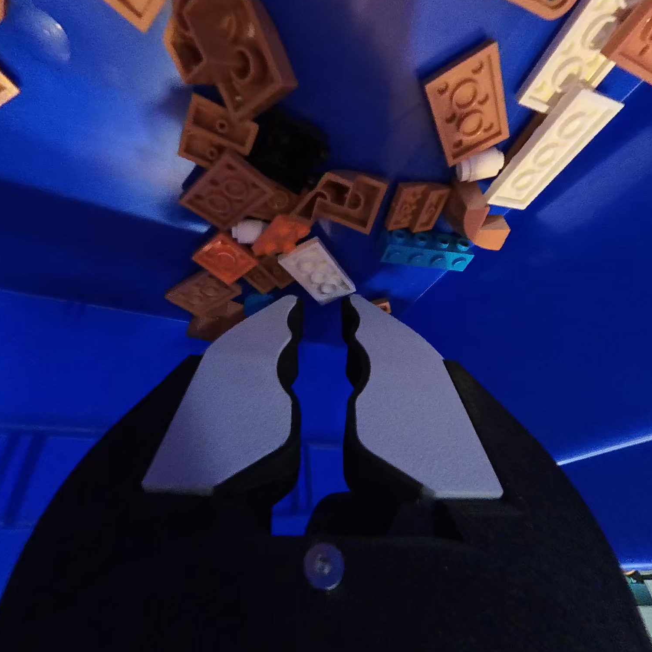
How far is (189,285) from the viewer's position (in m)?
0.130

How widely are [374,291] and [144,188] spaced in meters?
0.091

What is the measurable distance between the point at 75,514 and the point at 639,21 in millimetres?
140

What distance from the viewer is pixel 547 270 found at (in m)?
0.105

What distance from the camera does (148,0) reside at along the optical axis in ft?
0.216

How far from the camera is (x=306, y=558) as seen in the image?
0.169ft

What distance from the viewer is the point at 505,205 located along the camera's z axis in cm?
10.6

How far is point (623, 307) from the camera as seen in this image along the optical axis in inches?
3.42

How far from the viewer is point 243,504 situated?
61mm

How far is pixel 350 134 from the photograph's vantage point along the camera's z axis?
0.304 feet

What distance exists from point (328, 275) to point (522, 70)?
77mm

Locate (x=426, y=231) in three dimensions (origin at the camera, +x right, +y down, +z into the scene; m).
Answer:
(0.035, -0.033, 0.121)

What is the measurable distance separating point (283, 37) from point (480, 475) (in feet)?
0.322

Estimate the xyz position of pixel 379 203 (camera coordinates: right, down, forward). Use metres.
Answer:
(0.016, -0.036, 0.102)

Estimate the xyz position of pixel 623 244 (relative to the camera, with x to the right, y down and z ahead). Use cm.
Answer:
(7.5, -2.0, 8.8)

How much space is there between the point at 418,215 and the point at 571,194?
0.139ft

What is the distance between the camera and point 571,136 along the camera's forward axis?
9.1 cm
